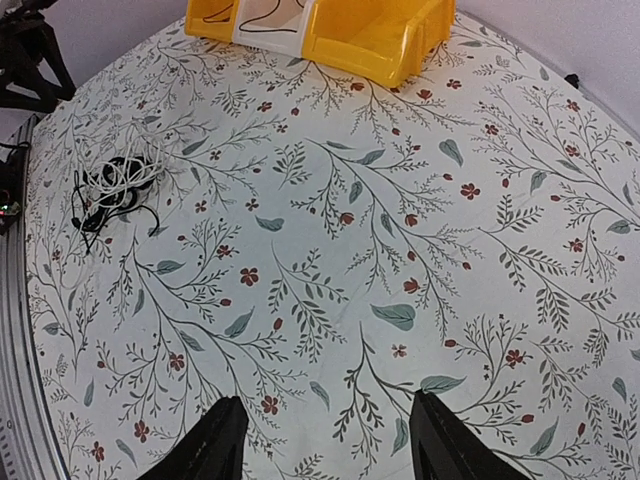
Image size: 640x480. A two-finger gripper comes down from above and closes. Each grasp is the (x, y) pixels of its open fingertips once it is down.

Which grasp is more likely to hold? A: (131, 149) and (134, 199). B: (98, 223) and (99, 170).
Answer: A

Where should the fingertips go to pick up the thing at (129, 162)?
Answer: [[117, 211], [128, 152]]

